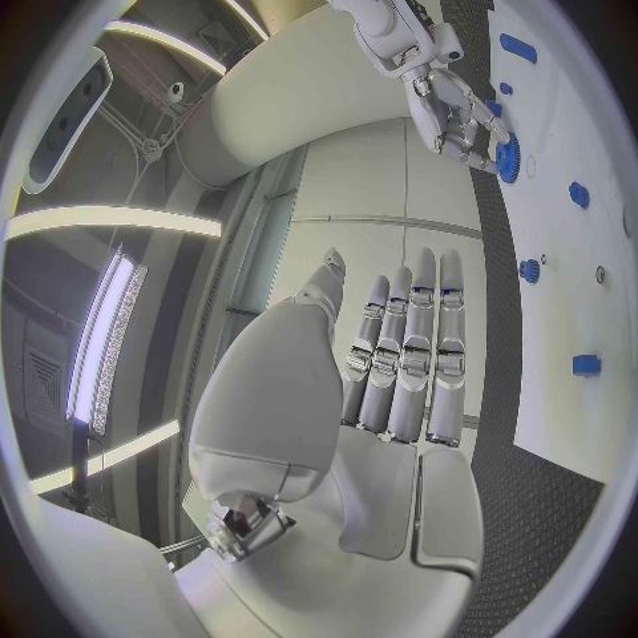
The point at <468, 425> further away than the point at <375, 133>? no
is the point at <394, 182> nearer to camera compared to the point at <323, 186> yes
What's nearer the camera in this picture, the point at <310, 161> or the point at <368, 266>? the point at <368, 266>
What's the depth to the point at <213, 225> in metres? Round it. 1.43 m
